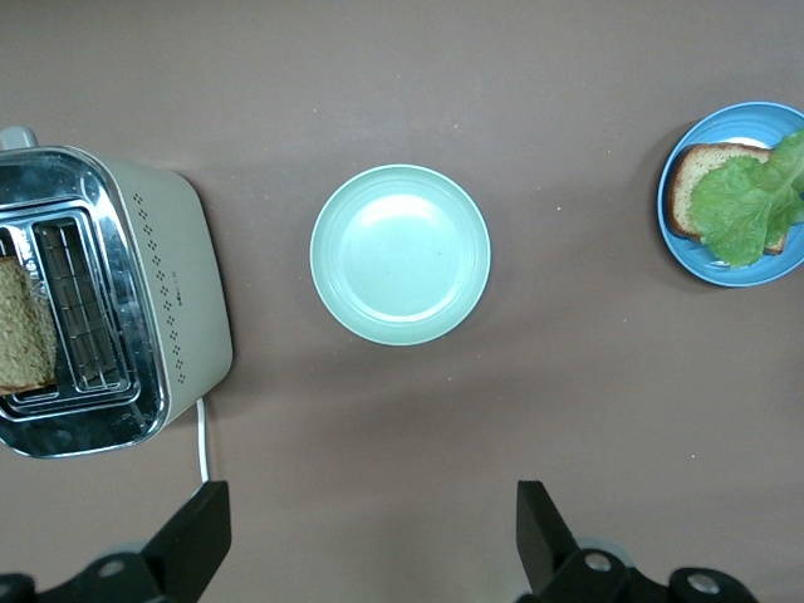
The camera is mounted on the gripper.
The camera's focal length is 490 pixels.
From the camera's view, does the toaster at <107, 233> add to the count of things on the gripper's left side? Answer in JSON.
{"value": "yes"}
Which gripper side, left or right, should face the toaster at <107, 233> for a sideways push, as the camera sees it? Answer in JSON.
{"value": "left"}
